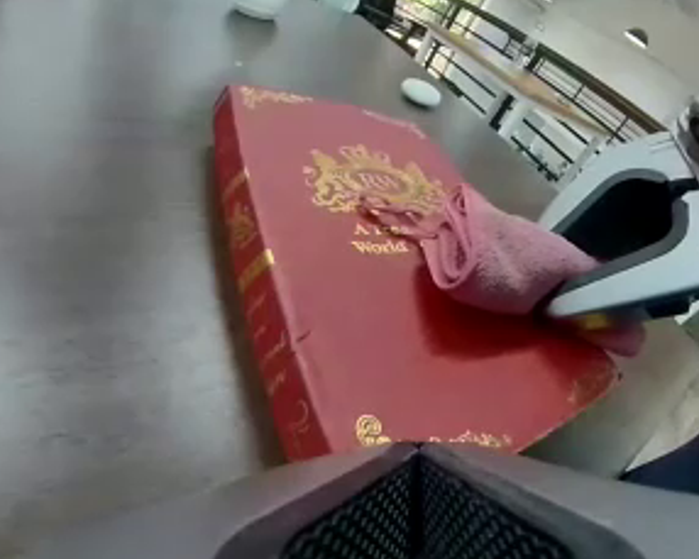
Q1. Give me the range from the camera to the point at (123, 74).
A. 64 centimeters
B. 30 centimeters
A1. B

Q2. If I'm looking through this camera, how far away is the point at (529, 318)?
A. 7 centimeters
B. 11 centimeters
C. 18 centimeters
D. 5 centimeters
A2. C

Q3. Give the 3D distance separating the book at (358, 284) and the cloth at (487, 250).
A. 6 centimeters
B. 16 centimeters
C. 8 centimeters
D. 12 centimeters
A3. A

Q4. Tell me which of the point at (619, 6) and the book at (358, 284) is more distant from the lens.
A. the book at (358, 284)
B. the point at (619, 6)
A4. B

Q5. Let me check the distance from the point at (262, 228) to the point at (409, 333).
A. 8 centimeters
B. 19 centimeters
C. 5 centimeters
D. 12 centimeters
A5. A

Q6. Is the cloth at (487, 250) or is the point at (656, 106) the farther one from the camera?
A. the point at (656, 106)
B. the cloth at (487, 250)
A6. A

